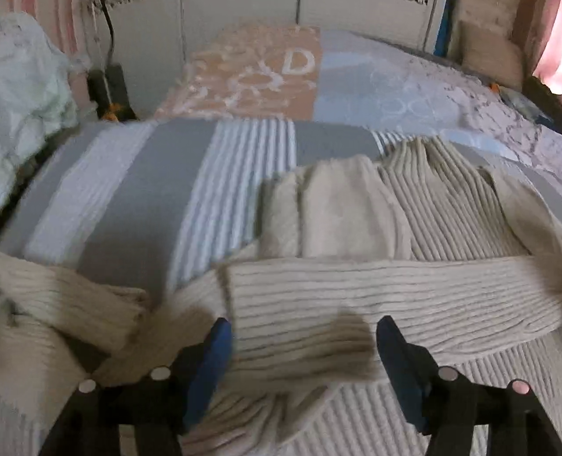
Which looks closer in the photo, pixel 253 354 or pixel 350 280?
pixel 253 354

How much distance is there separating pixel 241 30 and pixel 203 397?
1.557 metres

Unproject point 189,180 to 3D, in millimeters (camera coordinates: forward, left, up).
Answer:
(228, 81, 43)

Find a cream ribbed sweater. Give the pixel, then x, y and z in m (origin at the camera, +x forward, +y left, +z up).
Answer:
(425, 233), at (0.184, -0.109, -0.002)

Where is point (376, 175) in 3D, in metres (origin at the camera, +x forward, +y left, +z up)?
(0.218, -0.080, 0.046)

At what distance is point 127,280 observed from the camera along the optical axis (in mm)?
161

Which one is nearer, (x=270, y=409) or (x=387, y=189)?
(x=270, y=409)

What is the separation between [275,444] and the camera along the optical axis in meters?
0.096

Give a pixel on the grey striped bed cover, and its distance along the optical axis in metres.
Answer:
[135, 189], 0.221 metres

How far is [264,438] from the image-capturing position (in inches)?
3.83

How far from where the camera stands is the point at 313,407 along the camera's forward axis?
0.107 m

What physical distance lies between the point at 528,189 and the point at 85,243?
0.449 metres

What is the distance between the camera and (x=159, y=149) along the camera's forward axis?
26.3 cm

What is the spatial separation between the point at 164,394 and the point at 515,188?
1.121 ft

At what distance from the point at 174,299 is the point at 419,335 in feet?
0.481

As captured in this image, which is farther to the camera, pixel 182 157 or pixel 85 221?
pixel 182 157

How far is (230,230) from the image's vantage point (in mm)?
191

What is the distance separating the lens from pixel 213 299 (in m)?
0.151

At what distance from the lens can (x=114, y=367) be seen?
115mm
